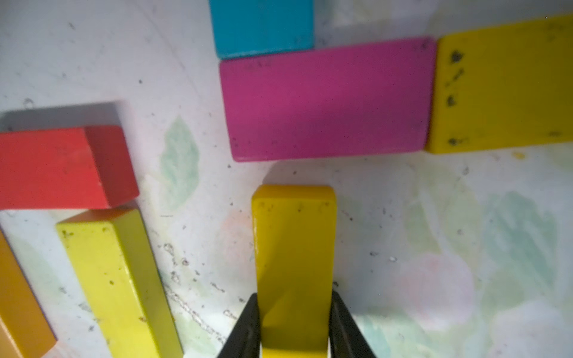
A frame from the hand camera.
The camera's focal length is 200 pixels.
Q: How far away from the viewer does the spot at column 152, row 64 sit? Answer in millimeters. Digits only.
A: 75
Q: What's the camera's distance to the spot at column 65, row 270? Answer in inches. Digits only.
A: 4.4
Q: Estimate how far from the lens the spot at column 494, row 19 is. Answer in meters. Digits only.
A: 0.060
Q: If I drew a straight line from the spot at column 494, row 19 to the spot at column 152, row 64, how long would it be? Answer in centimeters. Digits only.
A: 11.4
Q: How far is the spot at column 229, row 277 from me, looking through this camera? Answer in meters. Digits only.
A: 0.099
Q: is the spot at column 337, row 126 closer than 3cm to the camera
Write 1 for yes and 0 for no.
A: 0
